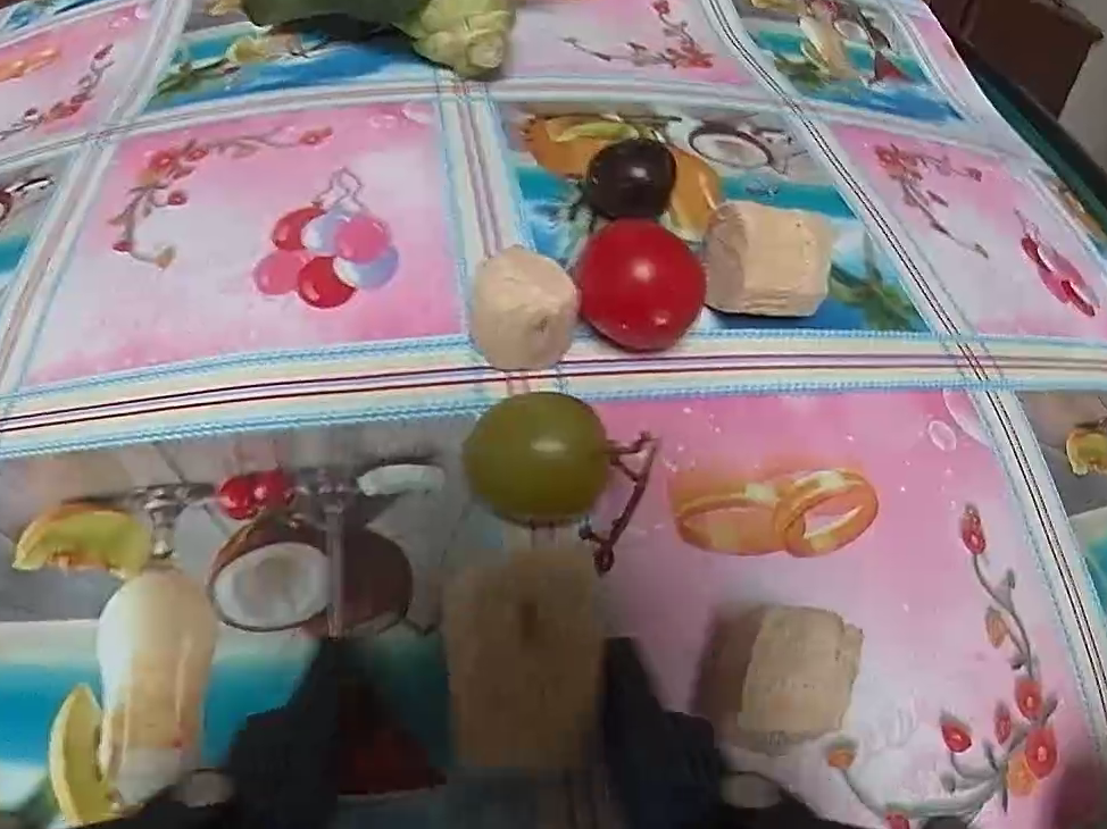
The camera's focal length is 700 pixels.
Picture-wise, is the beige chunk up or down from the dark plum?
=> Down
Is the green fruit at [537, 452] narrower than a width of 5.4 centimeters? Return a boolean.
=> True
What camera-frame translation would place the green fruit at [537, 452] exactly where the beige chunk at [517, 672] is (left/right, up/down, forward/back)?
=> 0.5 centimeters left / 3.5 centimeters down / 2.0 centimeters back
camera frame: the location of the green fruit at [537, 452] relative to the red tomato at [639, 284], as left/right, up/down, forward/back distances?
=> 2.5 centimeters left / 3.8 centimeters down / 2.0 centimeters back
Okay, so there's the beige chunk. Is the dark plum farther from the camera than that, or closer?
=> Farther
